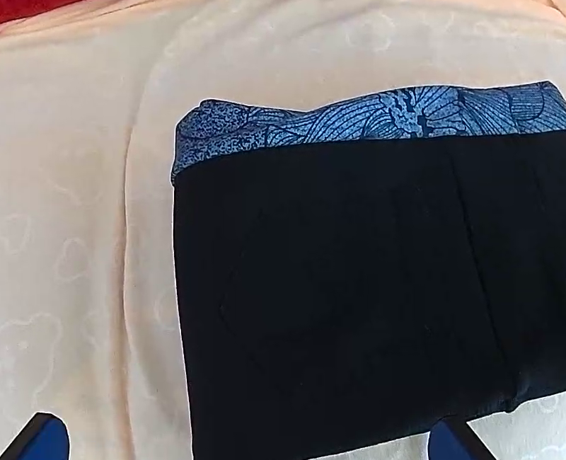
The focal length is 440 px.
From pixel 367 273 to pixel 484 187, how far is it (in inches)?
3.71

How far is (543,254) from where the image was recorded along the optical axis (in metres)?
0.235

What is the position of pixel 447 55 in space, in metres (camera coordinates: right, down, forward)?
(0.145, -0.156, 0.344)

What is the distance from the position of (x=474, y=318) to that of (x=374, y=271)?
6.5 centimetres

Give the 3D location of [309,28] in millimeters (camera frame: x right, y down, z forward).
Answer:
(26, -176, 352)

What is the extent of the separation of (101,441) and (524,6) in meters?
0.557

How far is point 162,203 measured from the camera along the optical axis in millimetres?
306

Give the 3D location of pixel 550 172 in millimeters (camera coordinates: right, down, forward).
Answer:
(174, -43, 245)

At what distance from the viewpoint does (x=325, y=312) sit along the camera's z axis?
0.222 metres

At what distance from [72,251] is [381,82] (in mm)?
272

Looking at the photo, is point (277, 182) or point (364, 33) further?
point (364, 33)

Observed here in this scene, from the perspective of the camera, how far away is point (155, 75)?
0.337 m

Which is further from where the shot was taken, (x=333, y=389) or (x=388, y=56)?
(x=388, y=56)

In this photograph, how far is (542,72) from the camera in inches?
13.58

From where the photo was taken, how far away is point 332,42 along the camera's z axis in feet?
1.139

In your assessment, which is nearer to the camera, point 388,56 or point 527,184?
point 527,184

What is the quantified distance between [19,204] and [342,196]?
24.3 centimetres

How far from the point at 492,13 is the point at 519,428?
375mm

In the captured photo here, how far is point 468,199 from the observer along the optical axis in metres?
0.244

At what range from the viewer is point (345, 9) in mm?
359

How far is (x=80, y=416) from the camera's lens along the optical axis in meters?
0.263
